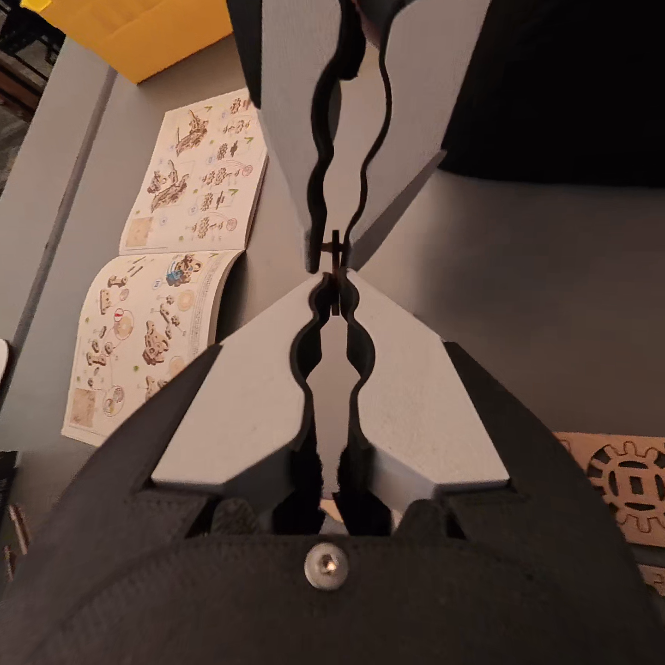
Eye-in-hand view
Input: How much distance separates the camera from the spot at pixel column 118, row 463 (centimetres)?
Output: Approx. 7 cm
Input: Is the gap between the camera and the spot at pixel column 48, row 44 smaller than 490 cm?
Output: Yes
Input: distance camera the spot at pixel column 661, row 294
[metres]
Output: Approx. 0.15 m
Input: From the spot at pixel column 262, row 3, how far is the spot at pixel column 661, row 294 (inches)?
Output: Approx. 7 in
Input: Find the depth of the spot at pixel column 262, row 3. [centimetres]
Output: Approx. 10 cm
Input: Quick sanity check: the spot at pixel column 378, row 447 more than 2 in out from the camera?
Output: Yes
